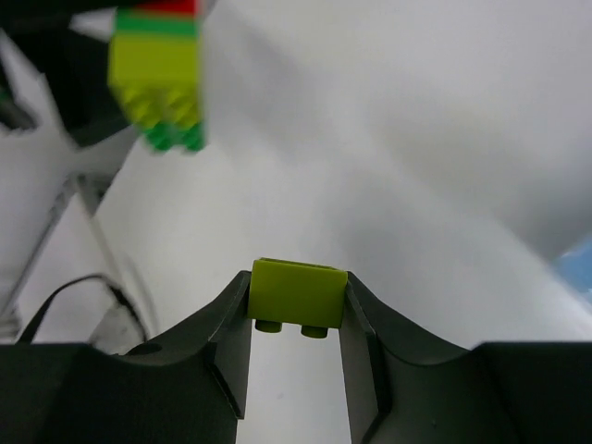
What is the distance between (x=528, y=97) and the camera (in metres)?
0.232

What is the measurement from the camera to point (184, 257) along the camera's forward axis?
40.6 centimetres

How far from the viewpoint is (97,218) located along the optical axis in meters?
0.518

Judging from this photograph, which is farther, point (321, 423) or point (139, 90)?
point (321, 423)

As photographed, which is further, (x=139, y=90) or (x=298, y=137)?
(x=298, y=137)

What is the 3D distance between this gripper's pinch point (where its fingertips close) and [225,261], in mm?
235

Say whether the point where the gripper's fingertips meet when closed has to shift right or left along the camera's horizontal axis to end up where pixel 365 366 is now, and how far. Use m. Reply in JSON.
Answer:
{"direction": "right", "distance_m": 0.018}

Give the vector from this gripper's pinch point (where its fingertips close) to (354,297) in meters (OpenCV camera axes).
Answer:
(0.019, 0.000, -0.037)

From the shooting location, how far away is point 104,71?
19.5 centimetres

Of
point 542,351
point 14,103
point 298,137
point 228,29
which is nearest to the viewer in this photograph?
point 542,351

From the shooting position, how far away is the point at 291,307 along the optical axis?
0.122 m

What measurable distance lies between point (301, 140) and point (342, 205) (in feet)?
0.248

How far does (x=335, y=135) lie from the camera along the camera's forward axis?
0.310 metres

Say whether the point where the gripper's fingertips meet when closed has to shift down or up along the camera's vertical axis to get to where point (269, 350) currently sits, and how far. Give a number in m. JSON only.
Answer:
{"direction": "down", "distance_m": 0.091}

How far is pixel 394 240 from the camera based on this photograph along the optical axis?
0.275m

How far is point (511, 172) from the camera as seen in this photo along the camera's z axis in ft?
0.770

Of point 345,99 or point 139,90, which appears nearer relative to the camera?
point 139,90

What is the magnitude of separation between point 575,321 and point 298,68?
29.0cm

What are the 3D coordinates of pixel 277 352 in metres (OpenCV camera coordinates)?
(-0.023, 0.114, 0.327)

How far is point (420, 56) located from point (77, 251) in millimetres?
516

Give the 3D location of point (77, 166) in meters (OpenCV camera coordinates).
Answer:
(-0.359, -0.096, 0.574)

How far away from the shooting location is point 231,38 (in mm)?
390

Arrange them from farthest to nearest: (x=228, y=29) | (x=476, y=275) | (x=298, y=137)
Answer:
(x=228, y=29), (x=298, y=137), (x=476, y=275)

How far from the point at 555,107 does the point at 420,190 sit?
96mm

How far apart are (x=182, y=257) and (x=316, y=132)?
20.8 cm

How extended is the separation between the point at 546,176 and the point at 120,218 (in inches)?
18.63

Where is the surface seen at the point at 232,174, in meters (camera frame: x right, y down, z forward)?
(-0.072, -0.054, 0.374)
